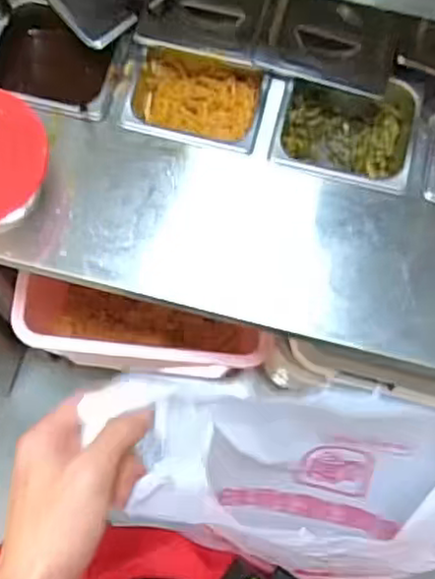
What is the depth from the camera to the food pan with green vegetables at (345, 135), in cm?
88.0
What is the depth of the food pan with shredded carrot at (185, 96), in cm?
89.6
